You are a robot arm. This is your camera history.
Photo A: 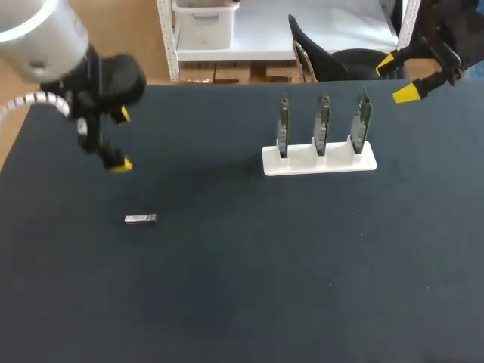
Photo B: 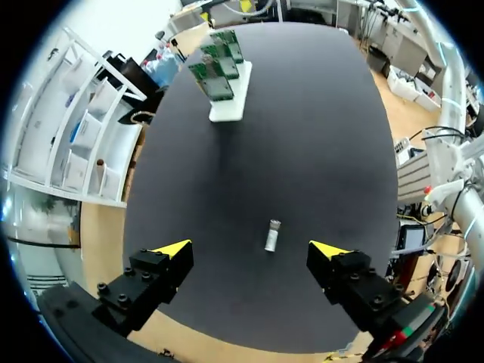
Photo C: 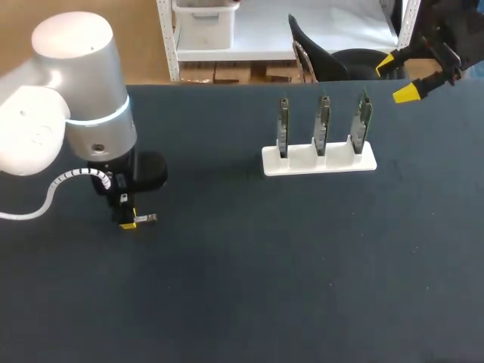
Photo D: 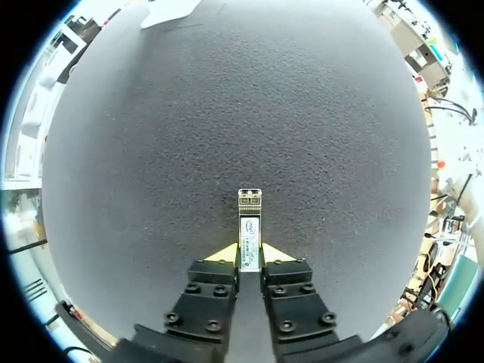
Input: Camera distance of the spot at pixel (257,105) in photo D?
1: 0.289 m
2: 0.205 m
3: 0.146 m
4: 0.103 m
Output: 4: 0.103 m
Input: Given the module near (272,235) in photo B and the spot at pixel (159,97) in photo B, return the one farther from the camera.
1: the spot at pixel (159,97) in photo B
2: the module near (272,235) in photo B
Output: 1: the spot at pixel (159,97) in photo B
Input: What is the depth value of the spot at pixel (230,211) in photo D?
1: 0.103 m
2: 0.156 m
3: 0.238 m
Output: 1: 0.103 m
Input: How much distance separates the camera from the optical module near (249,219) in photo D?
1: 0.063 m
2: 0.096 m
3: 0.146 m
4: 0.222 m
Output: 2: 0.096 m
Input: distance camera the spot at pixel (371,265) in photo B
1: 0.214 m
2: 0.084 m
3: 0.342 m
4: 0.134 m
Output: 1: 0.214 m
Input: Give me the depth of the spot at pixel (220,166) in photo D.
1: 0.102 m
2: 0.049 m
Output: 1: 0.102 m
